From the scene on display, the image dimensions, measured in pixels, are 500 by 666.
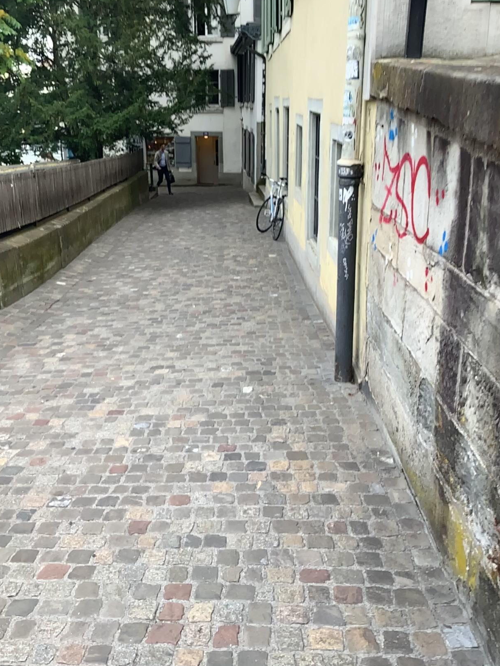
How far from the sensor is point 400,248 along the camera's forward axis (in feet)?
10.4

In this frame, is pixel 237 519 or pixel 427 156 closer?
pixel 427 156

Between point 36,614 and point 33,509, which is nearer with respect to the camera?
point 36,614

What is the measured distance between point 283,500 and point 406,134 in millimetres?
1749

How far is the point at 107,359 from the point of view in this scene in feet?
15.8

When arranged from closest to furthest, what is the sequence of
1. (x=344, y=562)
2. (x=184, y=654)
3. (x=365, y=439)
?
1. (x=184, y=654)
2. (x=344, y=562)
3. (x=365, y=439)

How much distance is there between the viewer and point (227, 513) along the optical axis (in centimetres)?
279

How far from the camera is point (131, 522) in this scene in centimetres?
274

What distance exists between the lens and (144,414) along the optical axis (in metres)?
3.84

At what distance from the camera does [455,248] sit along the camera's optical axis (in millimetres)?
2250

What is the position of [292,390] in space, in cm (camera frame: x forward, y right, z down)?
(412, 26, 36)

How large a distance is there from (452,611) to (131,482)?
151 cm

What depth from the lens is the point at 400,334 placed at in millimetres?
3166

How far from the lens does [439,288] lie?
245 cm

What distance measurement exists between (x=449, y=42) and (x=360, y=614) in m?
2.80

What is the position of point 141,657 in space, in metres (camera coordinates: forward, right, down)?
(2.00, -0.33, 0.98)

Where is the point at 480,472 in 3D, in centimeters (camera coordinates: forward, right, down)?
(194, 67, 41)

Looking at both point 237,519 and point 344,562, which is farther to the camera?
point 237,519

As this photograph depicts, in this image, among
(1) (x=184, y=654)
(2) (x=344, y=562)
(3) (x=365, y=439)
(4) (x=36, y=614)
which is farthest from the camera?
(3) (x=365, y=439)

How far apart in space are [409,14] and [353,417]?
7.11 feet

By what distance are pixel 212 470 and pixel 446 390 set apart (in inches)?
50.2

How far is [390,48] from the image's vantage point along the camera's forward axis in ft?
11.2

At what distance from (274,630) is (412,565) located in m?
0.60
